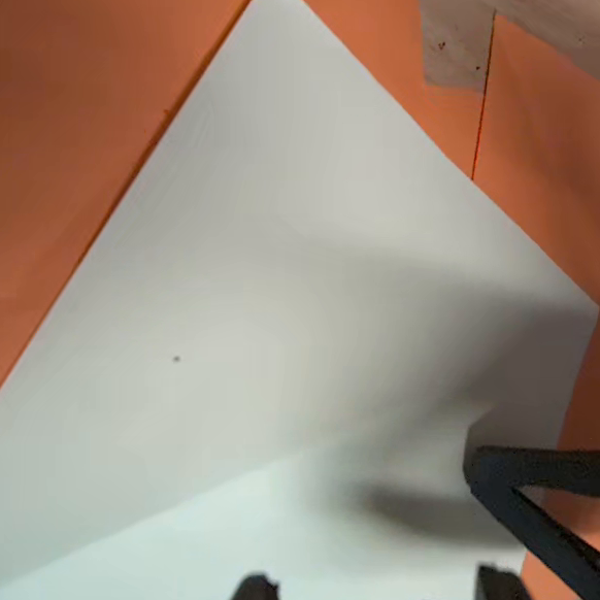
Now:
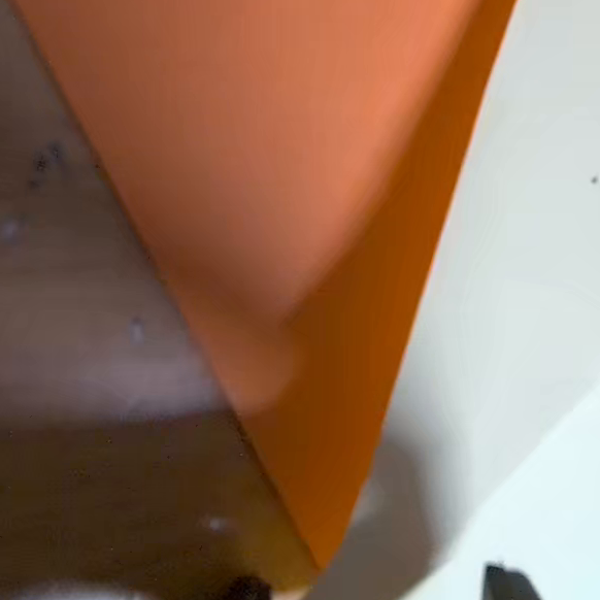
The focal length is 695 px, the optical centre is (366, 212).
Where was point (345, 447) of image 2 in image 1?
[81, 230]
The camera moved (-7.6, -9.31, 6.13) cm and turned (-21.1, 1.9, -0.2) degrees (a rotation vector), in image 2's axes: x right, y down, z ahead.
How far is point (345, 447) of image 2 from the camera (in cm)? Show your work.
Match in image 1: (81, 230)
Lens distortion: small, but non-square pixels can throw off triangulation
Estimated depth ≈ 10.4 cm
